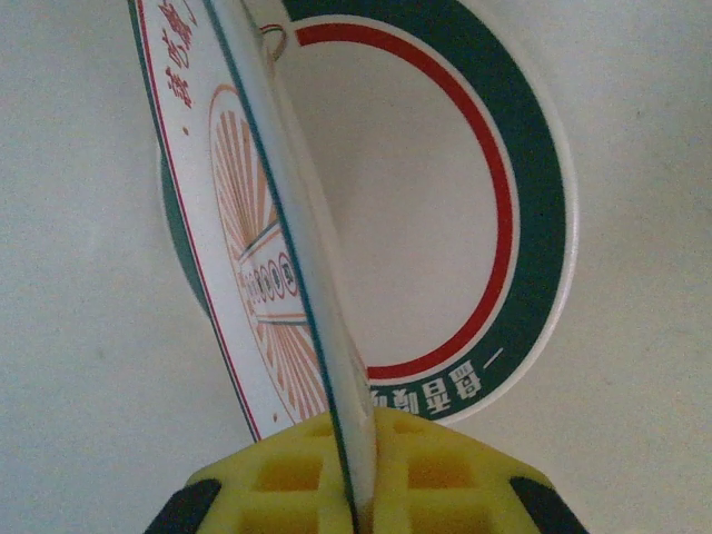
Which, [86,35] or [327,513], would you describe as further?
[86,35]

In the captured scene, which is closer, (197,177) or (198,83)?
(198,83)

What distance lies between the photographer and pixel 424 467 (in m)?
0.071

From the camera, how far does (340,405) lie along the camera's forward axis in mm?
60

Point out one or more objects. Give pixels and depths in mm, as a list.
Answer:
- green-rimmed plate (532, 223): 137 mm
- orange-patterned plate (250, 223): 148 mm

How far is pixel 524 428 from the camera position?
174 millimetres

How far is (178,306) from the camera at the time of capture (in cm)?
22.7

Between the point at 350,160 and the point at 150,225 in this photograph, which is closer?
the point at 350,160

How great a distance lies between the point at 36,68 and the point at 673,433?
1.174ft

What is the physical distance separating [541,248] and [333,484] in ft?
0.343

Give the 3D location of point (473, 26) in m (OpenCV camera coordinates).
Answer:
(0.033, -0.070, 0.123)

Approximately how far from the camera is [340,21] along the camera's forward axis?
0.142 meters

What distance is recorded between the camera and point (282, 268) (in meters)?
0.138

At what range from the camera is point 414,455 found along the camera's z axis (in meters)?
0.071

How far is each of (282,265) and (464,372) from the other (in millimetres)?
80

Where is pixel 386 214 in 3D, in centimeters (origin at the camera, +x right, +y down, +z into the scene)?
(1.1, -2.1, 16.3)

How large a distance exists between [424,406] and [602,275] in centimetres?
8.2

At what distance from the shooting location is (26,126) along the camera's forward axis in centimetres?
26.5
